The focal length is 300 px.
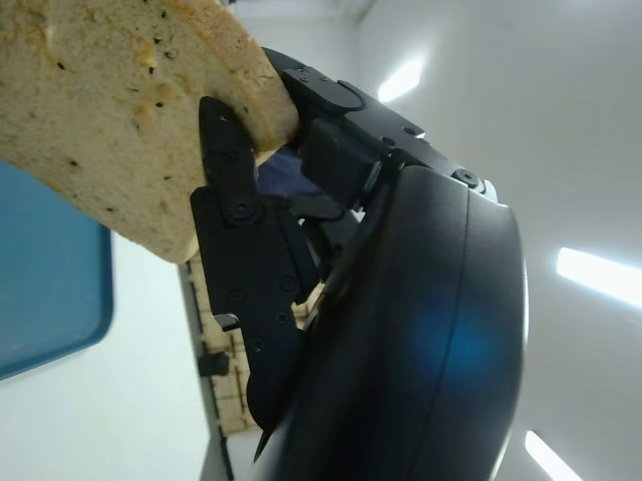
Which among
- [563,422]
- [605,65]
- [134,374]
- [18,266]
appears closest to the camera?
[18,266]

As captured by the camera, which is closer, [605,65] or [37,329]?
[37,329]

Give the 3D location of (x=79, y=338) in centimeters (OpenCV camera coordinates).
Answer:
(-21.3, 9.3, 27.4)

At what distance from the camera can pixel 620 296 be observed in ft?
5.51

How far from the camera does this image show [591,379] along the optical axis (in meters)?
2.06

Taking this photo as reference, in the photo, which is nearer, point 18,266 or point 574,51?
point 18,266

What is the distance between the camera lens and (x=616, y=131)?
1705 mm

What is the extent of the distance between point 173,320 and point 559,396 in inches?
120.12

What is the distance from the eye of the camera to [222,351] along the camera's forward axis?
3140mm

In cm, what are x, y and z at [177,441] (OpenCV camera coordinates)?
(-22.2, 33.4, 49.0)

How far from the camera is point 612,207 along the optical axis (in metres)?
1.79

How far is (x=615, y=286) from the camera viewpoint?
5.588ft

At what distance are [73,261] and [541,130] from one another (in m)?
2.80

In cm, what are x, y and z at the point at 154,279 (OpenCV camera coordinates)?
(-23.9, 6.4, 45.8)

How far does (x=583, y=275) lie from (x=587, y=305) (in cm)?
29.1

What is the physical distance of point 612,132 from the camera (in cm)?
172.9

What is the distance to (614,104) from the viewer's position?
1.69 meters

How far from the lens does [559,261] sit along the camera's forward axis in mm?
2074

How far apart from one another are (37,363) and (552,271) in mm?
2861

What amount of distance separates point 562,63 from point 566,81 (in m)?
0.12

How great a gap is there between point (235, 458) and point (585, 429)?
11.408 feet

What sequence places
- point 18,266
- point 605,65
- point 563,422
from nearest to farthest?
point 18,266, point 605,65, point 563,422

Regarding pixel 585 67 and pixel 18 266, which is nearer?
pixel 18 266
